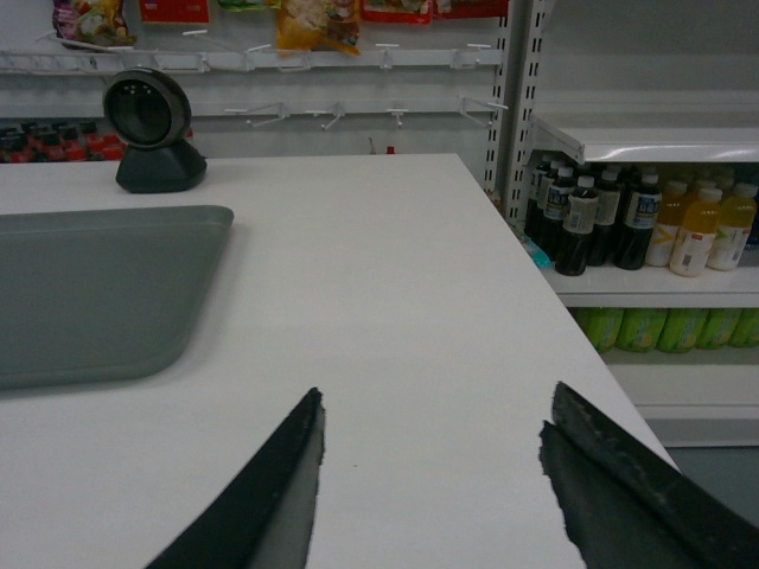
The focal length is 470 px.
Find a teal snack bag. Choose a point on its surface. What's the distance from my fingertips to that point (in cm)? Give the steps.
Where the fingertips would meet: pixel (428, 400), depth ≈ 10.1 cm
Teal snack bag: pixel (683, 325), depth ≈ 117.1 cm
Forward = object depth - fingertip depth = 117.1 - 10.1 = 107.0 cm
Right of the fingertips ≈ 73.8 cm
Down from the fingertips ≈ 5.6 cm
Total distance = √(forward² + right² + down²) = √(107.0² + 73.8² + 5.6²) = 130.1 cm
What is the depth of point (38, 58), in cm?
104.6
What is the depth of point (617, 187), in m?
1.001
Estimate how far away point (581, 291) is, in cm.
98.4
